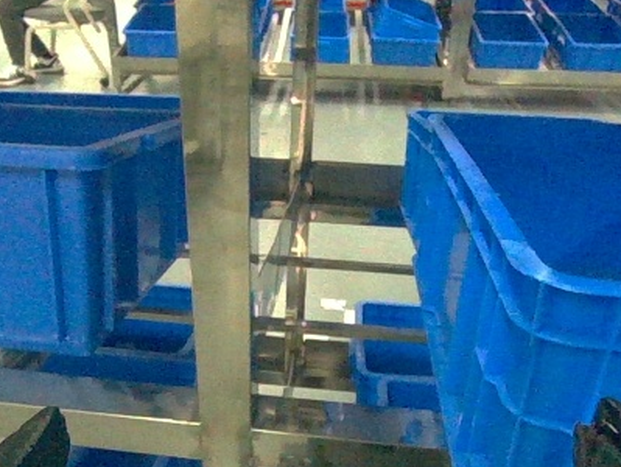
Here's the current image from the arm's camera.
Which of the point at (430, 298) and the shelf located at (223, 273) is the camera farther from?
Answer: The point at (430, 298).
